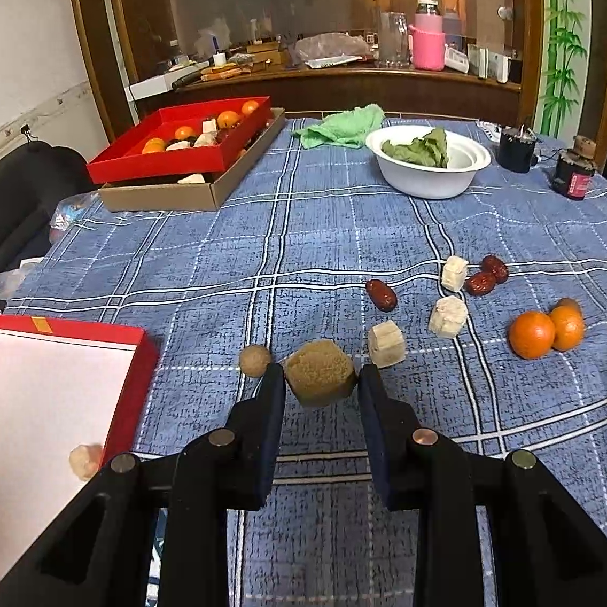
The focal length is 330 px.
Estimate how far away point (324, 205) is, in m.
0.363
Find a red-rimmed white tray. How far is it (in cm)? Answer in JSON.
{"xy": [64, 366], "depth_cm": 22.3}
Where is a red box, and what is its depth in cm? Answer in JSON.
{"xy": [121, 162], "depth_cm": 37.8}
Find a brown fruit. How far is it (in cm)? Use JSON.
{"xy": [385, 299], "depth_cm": 24.2}
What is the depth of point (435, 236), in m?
0.302
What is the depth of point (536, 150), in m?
0.421
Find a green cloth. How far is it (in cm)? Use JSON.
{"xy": [349, 127], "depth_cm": 48.9}
